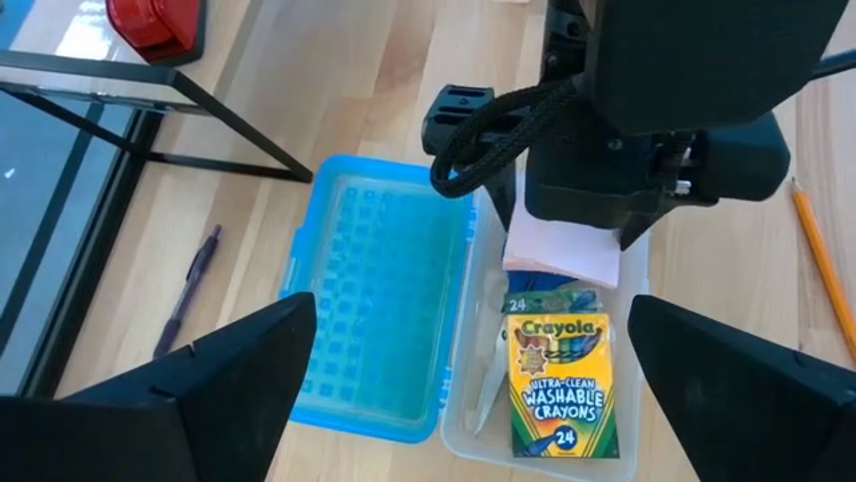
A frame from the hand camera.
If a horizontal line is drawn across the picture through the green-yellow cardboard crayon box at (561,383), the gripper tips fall above it.
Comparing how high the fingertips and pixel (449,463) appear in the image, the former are higher.
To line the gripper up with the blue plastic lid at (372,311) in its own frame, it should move 62 millimetres left and 124 millimetres down.
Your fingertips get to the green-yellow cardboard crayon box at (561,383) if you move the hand 79 millimetres right, 137 millimetres down and 153 millimetres forward.
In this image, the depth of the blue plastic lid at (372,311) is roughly 370 millimetres.
